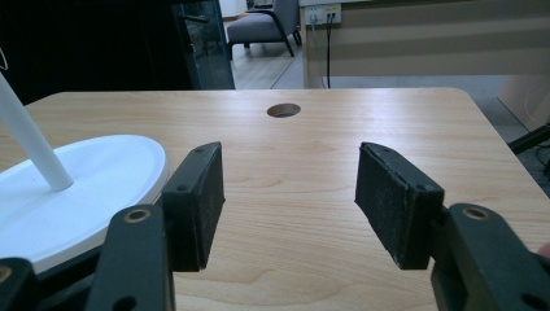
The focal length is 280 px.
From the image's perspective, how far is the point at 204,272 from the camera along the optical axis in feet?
0.644

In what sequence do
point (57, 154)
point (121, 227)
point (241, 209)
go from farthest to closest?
point (57, 154), point (241, 209), point (121, 227)

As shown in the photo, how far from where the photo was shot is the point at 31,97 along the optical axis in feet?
3.870

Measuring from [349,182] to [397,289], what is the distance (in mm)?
107

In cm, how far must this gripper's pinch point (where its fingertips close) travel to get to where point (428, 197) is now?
5.2

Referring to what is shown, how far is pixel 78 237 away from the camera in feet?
0.726

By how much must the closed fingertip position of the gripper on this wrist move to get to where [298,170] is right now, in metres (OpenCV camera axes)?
(0.016, 0.009, 0.173)

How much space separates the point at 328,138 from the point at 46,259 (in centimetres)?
28.3

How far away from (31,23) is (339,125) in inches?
56.11

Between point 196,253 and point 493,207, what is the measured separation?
239 mm

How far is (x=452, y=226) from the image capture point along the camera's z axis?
0.064 meters

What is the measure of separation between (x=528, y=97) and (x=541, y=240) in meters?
1.892

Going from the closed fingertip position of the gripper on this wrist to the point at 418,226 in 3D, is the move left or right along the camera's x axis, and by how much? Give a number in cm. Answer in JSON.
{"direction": "right", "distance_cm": 2.9}

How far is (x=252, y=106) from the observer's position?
1.426 ft

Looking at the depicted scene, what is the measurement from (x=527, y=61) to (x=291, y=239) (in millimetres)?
1617

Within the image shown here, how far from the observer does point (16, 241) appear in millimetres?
228

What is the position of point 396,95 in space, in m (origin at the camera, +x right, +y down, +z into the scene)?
(0.180, -0.089, 0.415)

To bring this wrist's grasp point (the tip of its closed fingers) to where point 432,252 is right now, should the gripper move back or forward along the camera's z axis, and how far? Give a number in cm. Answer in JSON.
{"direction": "back", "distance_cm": 4.0}

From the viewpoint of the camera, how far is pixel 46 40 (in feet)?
3.943

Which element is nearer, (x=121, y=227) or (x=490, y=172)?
(x=121, y=227)

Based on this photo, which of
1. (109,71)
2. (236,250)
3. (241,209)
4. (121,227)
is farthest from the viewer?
(109,71)

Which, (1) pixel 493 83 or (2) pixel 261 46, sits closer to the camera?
(1) pixel 493 83

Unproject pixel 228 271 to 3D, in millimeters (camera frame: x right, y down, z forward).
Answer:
(-31, 81, 195)

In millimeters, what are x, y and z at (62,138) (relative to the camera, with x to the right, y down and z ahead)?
(-310, -25, 411)

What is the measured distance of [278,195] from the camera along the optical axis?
0.843 ft

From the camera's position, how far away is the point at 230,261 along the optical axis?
20.2 centimetres
